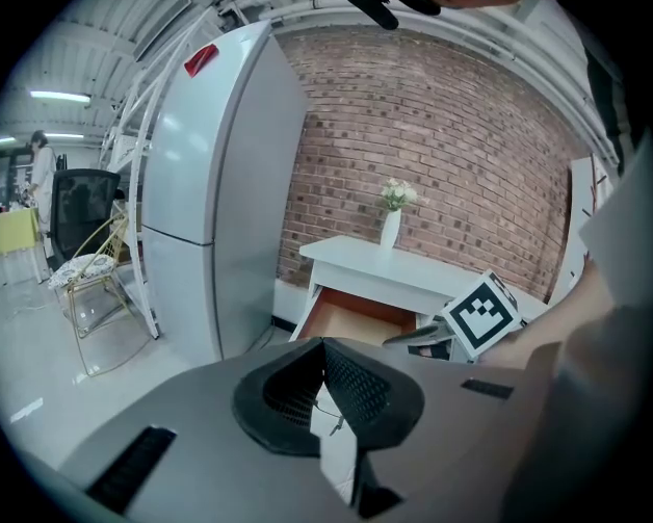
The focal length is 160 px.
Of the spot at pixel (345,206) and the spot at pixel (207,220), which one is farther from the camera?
spot at pixel (345,206)
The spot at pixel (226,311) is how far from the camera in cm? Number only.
58.1
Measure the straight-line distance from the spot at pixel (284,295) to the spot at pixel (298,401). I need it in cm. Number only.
103.6
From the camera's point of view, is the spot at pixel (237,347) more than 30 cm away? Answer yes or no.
Yes.
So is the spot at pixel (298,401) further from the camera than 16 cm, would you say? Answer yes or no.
No.
